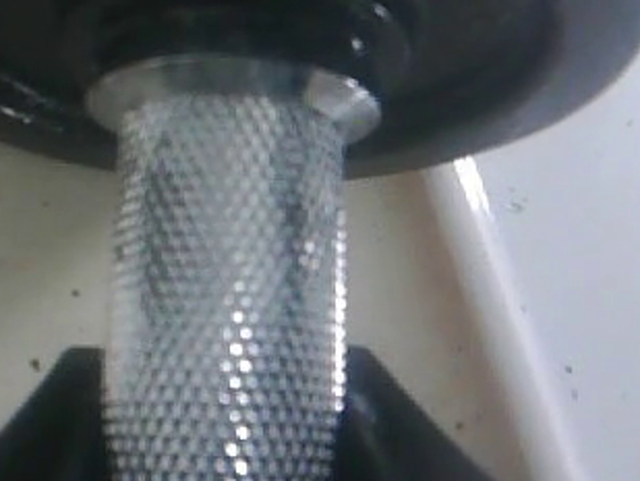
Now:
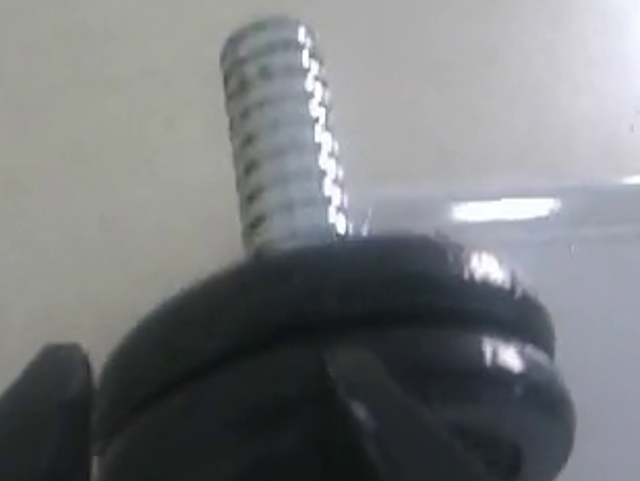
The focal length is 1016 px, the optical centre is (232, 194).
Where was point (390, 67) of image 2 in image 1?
out of view
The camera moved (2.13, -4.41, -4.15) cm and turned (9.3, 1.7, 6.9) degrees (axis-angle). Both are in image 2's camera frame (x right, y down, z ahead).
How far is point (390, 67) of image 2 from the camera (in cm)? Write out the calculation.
In image 1: out of view, so can't triangulate
Estimated depth: about 32.3 cm
